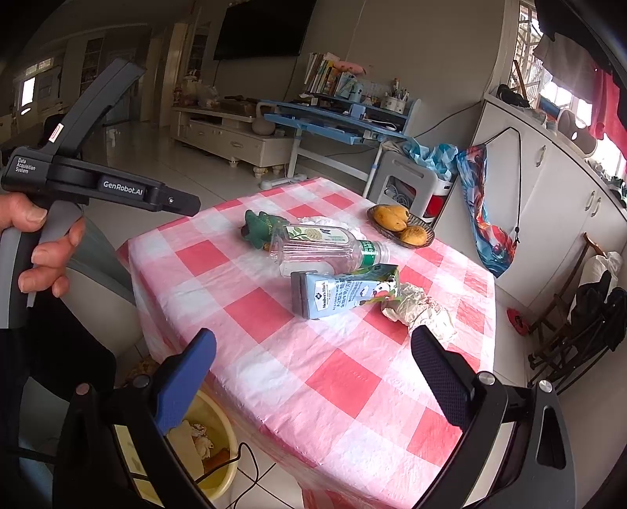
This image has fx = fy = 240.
Operator: Checking: how far is point (176,405) from my camera right now? Roughly is fine.
Robot: About 6 cm.
Operator: Could you work out the distance between point (160,321) and point (429,432)? Roughly is fine.
Robot: About 33 cm.
Operator: If you stretched a string from point (176,405) straight to point (214,218), how long would it be? Roughly is fine.
Robot: About 34 cm.
